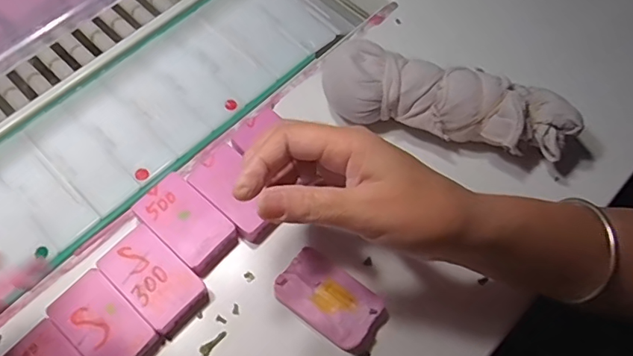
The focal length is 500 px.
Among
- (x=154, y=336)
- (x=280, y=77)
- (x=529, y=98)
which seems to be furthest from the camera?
(x=280, y=77)

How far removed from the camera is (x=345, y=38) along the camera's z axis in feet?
1.573

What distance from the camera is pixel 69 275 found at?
0.350 meters

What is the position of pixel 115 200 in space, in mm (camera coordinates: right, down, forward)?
(-157, 17, 381)

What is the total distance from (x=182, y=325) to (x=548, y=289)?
9.59 inches

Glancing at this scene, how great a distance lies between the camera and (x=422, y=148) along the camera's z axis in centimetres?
43.2

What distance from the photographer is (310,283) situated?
364mm

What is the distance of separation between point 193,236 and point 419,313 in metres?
0.171

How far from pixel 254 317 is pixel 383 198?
0.503ft

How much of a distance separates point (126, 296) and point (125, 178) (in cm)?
9.7

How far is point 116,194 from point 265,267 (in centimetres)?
13.0

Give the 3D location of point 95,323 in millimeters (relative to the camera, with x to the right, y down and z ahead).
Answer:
(-150, 99, 331)

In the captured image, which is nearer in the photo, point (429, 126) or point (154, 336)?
point (154, 336)

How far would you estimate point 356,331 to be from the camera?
350 millimetres

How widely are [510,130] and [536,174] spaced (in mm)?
60

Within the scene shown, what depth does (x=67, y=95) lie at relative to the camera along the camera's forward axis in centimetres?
42.3

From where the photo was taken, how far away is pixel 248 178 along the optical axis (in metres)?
0.280

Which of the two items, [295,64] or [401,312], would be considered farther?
[295,64]

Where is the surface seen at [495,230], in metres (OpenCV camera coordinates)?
(0.096, 0.028, 0.281)

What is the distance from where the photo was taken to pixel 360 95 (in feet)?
1.303

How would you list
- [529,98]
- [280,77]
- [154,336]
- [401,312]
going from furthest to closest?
[280,77] → [529,98] → [401,312] → [154,336]

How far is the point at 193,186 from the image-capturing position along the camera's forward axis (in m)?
0.381

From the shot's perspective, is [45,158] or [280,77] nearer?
[45,158]
